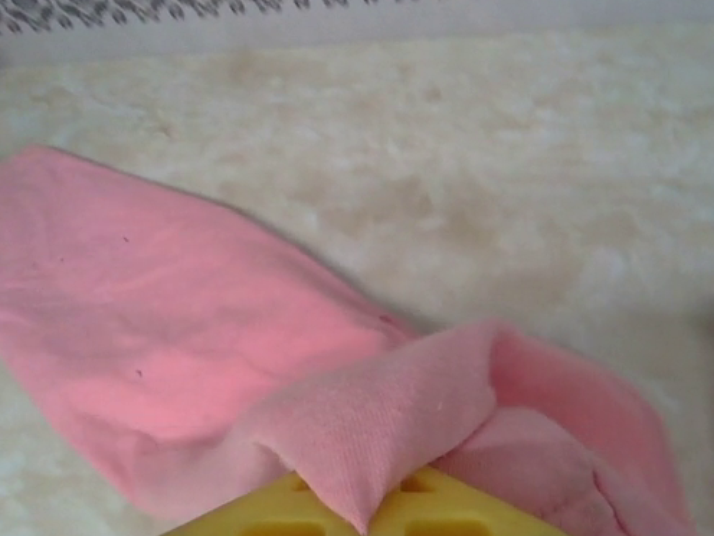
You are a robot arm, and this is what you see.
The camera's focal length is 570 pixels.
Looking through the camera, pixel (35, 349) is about 33.4 centimetres away.
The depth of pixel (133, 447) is 28.0 centimetres.
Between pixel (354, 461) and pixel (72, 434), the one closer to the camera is pixel (354, 461).
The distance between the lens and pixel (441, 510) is 7.1 centimetres.
